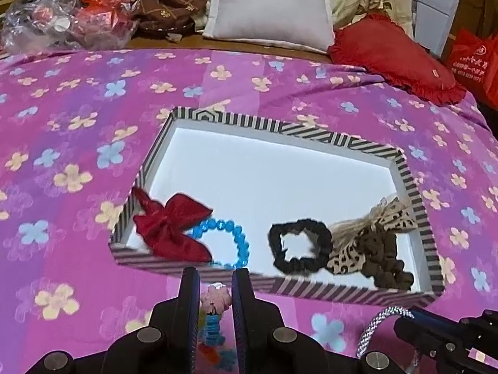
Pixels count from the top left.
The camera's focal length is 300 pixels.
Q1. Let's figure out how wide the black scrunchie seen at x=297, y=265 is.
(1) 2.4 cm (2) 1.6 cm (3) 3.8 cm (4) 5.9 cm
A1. 4

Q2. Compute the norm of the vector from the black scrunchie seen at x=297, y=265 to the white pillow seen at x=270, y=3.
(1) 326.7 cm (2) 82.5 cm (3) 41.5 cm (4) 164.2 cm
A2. 2

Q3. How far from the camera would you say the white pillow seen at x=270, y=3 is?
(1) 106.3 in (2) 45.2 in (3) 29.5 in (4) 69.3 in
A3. 3

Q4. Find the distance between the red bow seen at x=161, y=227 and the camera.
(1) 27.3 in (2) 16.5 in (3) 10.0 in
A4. 3

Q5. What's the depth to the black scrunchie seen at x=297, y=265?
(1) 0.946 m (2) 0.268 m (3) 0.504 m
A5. 2

